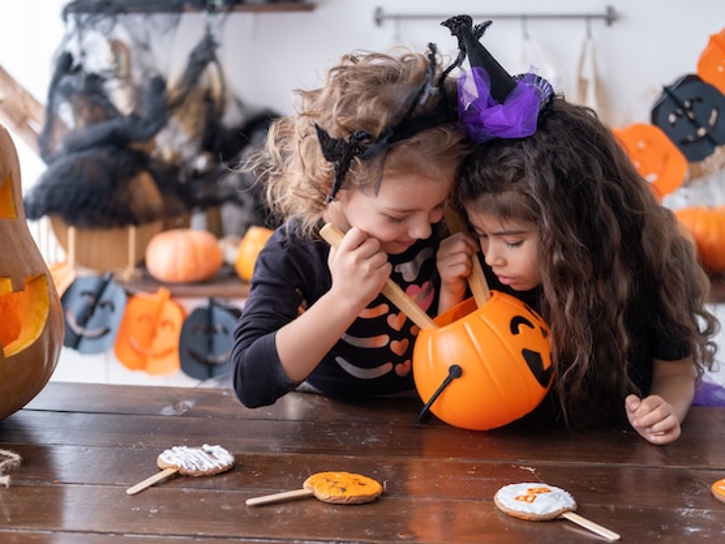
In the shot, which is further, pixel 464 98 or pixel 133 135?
pixel 133 135

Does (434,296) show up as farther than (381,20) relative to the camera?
No

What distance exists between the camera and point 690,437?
1.19 metres

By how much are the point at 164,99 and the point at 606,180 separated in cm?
183

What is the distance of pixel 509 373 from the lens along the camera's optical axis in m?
1.13

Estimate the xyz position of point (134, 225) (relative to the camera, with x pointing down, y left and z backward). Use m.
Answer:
(-0.15, 0.71, -2.77)

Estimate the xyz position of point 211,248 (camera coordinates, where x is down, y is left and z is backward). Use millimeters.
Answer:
(-71, 455, -2699)

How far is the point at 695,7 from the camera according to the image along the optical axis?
2840mm

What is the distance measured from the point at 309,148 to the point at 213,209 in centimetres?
174

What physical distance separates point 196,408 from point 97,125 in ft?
5.43

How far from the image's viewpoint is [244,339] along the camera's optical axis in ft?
4.16

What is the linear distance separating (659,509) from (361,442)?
14.7 inches

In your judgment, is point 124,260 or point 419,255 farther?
point 124,260

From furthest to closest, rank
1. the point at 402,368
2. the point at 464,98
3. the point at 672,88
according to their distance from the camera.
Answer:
the point at 672,88 → the point at 402,368 → the point at 464,98

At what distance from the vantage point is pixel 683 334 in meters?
1.31

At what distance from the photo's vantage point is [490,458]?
3.61 ft

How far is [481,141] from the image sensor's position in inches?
47.6

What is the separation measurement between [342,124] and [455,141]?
156 millimetres

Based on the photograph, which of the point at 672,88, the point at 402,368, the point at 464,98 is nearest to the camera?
the point at 464,98

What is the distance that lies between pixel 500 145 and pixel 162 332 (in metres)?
1.69

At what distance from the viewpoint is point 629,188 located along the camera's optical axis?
124cm

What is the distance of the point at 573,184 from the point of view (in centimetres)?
118

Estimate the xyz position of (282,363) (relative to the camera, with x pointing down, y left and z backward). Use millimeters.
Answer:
(123, 108, -1210)
